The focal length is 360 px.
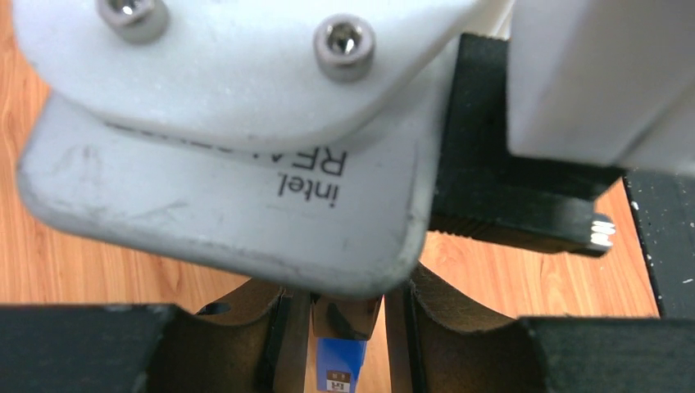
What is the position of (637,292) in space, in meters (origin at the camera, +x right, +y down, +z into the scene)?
(0.225, 0.074, 0.278)

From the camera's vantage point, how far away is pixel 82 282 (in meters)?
0.24

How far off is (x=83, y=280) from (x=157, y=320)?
26.6 centimetres

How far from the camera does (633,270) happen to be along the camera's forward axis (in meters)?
0.28

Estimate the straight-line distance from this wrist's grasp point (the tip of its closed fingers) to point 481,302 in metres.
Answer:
0.16

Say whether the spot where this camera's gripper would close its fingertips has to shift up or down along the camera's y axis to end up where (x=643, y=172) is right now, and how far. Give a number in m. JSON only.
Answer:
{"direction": "up", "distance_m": 0.041}

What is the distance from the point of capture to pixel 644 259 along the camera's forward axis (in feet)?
0.93

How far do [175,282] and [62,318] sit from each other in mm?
235

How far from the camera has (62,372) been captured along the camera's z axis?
0.03m

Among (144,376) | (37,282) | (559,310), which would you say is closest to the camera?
(144,376)

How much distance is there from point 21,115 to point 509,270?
372mm

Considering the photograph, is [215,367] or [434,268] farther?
[434,268]

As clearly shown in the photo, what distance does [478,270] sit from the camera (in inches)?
10.53

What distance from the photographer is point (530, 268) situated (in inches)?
10.69

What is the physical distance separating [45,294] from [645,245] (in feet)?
1.46

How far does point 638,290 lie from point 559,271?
6.8cm

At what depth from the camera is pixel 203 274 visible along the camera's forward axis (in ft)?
0.81

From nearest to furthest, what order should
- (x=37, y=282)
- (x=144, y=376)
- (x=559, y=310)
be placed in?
1. (x=144, y=376)
2. (x=37, y=282)
3. (x=559, y=310)

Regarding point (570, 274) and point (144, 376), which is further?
point (570, 274)

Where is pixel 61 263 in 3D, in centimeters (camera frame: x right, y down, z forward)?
(-19.9, 4.3, 23.8)

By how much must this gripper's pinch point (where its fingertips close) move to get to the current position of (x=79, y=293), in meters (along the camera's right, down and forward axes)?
(-0.183, 0.046, 0.087)

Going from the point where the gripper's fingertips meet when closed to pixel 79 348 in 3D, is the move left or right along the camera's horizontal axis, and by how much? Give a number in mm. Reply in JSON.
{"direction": "left", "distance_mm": 24}

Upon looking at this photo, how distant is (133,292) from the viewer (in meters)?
0.24

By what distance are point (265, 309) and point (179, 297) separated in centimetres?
20.2

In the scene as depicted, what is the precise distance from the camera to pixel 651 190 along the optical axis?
29.0 centimetres

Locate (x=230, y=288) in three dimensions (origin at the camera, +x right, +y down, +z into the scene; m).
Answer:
(-0.086, 0.062, 0.247)
